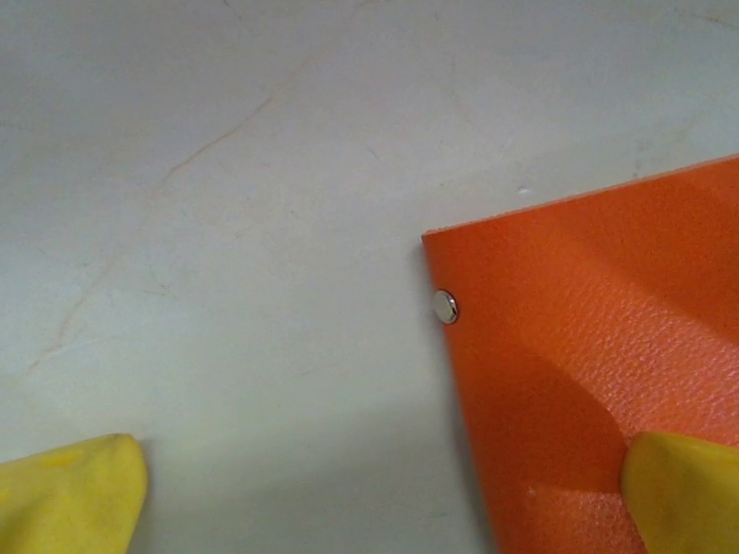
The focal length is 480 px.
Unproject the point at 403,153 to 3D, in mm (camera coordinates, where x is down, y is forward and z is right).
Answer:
(-24, 95, 7)

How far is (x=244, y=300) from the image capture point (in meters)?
0.096

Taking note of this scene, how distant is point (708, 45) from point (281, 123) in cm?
8.8

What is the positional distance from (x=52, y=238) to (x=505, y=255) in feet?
0.283

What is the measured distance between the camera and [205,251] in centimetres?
9.5

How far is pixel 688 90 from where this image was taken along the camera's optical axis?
9.7 cm

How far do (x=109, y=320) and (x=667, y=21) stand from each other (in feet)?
0.416

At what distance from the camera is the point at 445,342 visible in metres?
0.097

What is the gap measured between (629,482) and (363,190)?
0.078 meters

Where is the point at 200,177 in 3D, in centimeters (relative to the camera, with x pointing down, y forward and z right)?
(-1.9, 9.4, -3.3)

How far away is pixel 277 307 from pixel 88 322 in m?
0.037

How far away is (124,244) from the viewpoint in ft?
0.309

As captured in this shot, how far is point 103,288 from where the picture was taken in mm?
95

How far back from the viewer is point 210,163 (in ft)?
0.308

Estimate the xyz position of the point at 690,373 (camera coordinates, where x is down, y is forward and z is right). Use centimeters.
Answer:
(1.8, 8.8, 5.9)

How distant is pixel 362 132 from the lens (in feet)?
0.311

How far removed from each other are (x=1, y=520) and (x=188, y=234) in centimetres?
5.3

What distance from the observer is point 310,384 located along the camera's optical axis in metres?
0.097
